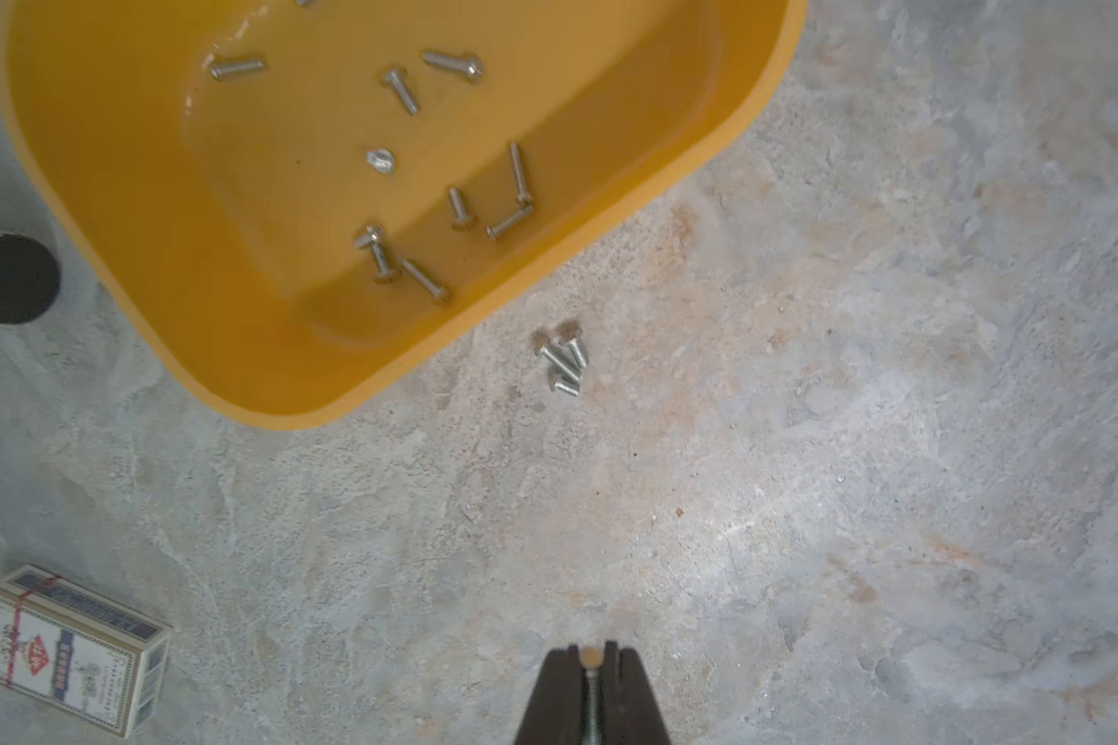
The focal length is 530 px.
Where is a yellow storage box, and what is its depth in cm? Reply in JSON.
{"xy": [97, 113], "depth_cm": 19.0}
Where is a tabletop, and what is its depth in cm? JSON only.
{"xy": [929, 403], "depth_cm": 22.6}
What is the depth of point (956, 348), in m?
0.220
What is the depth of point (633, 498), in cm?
24.7
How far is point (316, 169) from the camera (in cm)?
22.3
